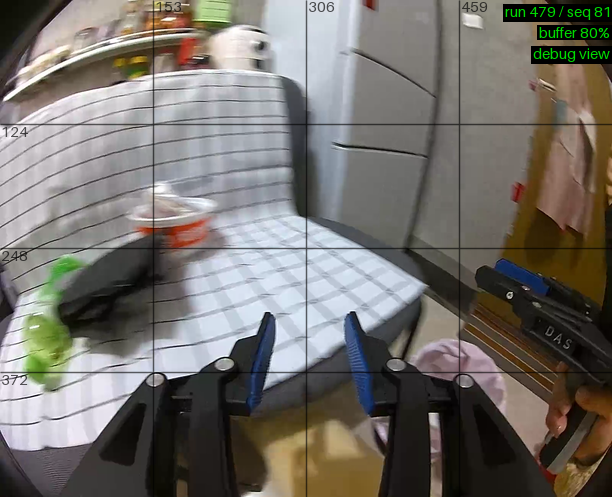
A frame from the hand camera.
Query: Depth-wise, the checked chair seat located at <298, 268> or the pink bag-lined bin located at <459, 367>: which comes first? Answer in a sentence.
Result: In the depth comparison of the checked chair seat located at <298, 268> and the pink bag-lined bin located at <459, 367>, the closer one is the checked chair seat.
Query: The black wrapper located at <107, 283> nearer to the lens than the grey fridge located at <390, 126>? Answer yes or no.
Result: Yes.
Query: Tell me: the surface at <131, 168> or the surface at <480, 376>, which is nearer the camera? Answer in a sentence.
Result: Between the surface at <480, 376> and the surface at <131, 168>, the nearer to the camera turns out to be the surface at <131, 168>.
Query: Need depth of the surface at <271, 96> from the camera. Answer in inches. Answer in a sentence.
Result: The distance from the camera to the surface at <271, 96> comes out to 16.7 in.
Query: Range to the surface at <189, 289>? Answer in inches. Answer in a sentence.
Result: The depth of the surface at <189, 289> is 10.7 in.
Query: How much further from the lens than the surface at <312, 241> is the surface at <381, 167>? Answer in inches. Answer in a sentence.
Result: The distance from the camera to the surface at <381, 167> minus the distance to the surface at <312, 241> comes out to 9.7 in.
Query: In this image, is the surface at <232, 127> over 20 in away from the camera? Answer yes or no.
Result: No.
